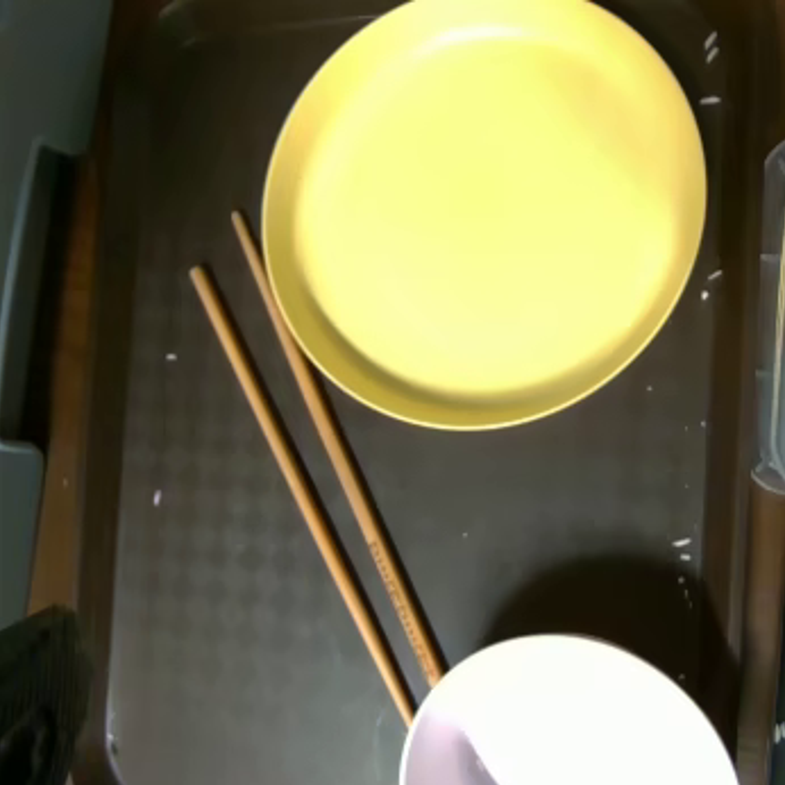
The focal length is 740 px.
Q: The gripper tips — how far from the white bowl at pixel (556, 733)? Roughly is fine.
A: Close to 0.23 metres.
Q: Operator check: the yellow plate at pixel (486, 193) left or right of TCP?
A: Going by the photo, right.
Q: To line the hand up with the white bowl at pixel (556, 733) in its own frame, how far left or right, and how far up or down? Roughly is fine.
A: Move the gripper 0.05 metres to the right and 0.17 metres down.
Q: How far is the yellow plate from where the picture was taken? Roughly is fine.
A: The camera is 0.32 metres from the yellow plate.
